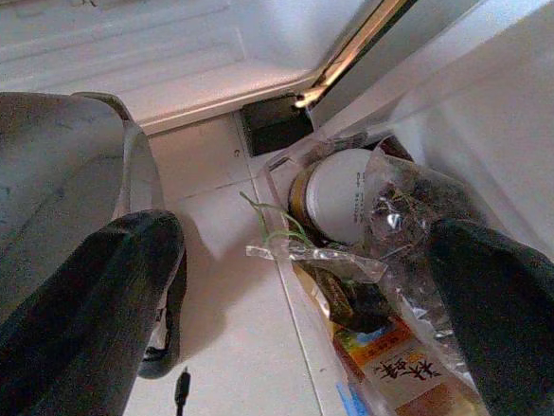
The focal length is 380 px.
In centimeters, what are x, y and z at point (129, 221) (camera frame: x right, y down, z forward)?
(-3.3, 0.3, 8.5)

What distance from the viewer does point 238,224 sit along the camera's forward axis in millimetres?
581

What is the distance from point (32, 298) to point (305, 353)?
53.0 cm

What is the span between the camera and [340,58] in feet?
1.226

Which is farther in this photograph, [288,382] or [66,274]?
[288,382]

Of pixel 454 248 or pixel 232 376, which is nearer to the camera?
pixel 454 248

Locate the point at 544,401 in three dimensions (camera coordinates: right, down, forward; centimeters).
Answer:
(4.4, 3.2, 6.4)

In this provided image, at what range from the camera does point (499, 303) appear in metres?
0.075

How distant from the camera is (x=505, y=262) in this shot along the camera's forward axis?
0.238 feet

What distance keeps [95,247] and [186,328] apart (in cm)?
52.4

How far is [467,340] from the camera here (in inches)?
3.31

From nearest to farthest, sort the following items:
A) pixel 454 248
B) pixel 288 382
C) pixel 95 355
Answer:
pixel 95 355, pixel 454 248, pixel 288 382

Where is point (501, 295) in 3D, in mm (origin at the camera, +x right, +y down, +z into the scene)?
(43, 17, 74)

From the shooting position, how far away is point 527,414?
67 millimetres

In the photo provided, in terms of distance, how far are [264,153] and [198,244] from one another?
0.169 metres

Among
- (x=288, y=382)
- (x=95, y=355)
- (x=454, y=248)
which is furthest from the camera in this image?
(x=288, y=382)

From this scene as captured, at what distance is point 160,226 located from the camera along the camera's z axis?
0.297 feet

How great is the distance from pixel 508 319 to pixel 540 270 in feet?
0.040

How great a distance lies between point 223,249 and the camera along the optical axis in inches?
22.63

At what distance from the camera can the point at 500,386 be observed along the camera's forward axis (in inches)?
2.90

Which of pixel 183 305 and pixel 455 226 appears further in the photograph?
pixel 183 305

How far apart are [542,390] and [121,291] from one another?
0.074 m

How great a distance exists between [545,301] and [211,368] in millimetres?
549
